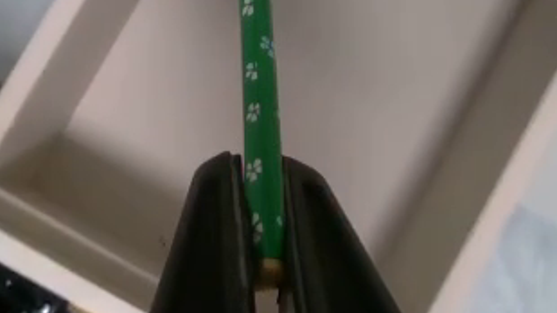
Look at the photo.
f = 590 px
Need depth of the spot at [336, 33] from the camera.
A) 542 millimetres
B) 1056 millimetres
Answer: A) 542 millimetres
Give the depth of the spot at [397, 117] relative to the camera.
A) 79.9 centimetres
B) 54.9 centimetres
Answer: B) 54.9 centimetres
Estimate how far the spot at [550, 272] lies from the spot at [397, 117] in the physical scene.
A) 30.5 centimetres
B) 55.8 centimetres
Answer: B) 55.8 centimetres
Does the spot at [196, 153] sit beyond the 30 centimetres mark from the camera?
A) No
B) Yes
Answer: B) Yes
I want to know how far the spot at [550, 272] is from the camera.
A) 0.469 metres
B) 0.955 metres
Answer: B) 0.955 metres
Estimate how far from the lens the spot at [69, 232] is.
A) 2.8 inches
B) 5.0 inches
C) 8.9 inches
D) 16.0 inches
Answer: D) 16.0 inches
